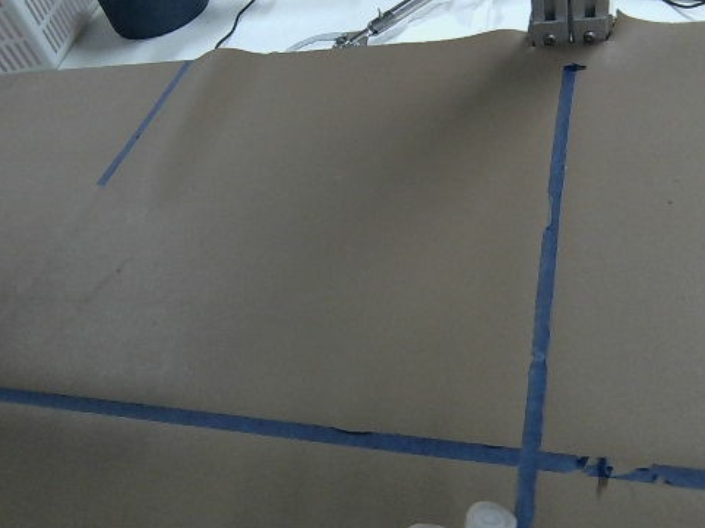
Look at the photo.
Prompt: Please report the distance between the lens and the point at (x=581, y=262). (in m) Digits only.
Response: 0.414

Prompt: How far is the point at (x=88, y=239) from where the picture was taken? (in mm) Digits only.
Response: 564

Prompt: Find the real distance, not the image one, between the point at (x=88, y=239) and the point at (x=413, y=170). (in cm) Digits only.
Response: 27.0

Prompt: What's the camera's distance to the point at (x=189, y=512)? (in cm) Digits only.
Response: 37.7

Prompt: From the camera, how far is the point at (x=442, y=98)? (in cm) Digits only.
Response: 56.3

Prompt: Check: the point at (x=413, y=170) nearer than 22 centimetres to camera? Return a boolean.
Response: False

